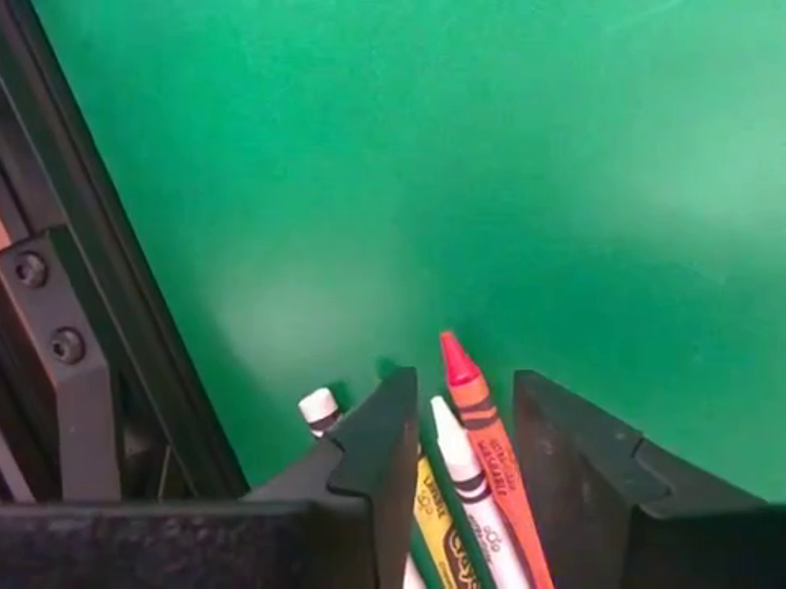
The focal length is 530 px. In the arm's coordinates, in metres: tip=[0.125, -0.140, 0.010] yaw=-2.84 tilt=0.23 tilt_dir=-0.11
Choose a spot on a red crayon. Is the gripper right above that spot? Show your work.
Red crayon: pixel (470, 393)
Spot straight below the gripper: (477, 360)
Error right in the image ≈ -0.001 m
Error up in the image ≈ -0.007 m
Image right, in the arm's axes = (cos(yaw), sin(yaw)) = (cos(-2.84), sin(-2.84)) = (-0.955, -0.297)
Image up, in the arm's axes = (-sin(yaw), cos(yaw)) = (0.297, -0.955)
Move = error right · image right + error up · image up = -0.001 · (-0.955, -0.297) + (-0.007) · (0.297, -0.955) = (-0.001, 0.007) m
Goal = tip + move = (0.125, -0.140) + (-0.001, 0.007) = (0.124, -0.133) m
Length of the move = √((-0.001)² + 0.007²) = 0.007 m
Lined up (within 0.02 m)? 0.007 < 0.02, so yes
